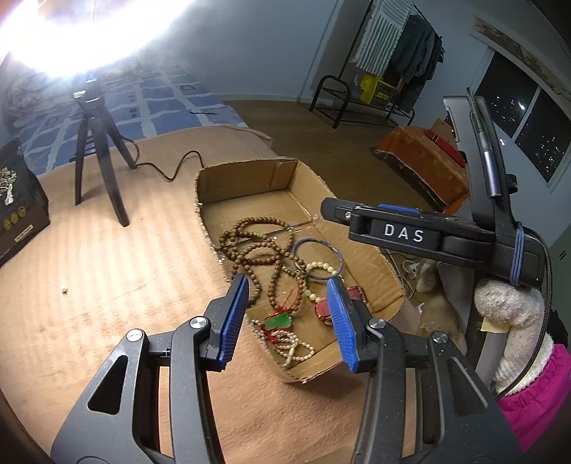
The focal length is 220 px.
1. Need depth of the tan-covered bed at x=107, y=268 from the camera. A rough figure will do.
Roughly 0.20 m from the viewpoint.
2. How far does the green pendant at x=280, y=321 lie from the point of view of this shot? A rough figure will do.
About 0.21 m.
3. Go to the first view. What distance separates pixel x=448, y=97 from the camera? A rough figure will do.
It's roughly 0.09 m from the lens.
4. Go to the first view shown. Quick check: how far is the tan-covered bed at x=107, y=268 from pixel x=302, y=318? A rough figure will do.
The distance is about 0.24 m.
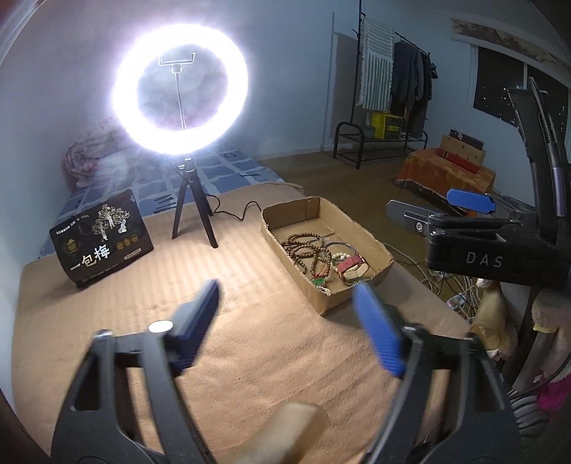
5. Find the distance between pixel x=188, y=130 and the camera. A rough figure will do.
0.37 m from the camera.
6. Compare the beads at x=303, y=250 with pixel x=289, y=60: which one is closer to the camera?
I'd say the beads at x=303, y=250.
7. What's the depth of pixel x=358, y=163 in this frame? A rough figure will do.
Roughly 1.81 m.
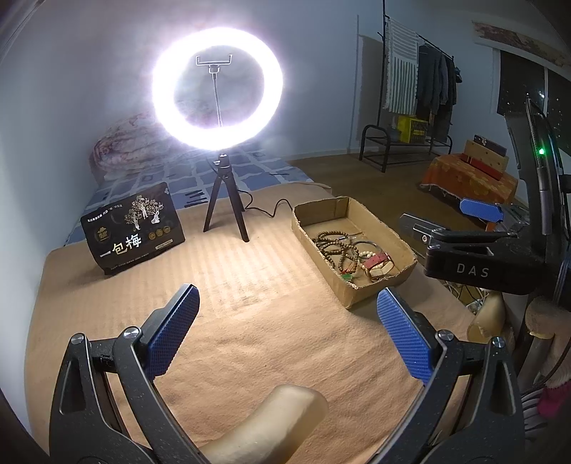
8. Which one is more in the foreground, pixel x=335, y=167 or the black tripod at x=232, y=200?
Should be the black tripod at x=232, y=200.
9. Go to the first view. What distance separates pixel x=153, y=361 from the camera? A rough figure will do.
Somewhere near 0.06 m.
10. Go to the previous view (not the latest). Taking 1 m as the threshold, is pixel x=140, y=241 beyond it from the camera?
no
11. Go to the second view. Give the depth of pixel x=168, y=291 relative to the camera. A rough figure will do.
It's about 0.36 m away.
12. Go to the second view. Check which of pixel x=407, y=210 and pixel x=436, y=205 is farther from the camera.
Farther: pixel x=436, y=205
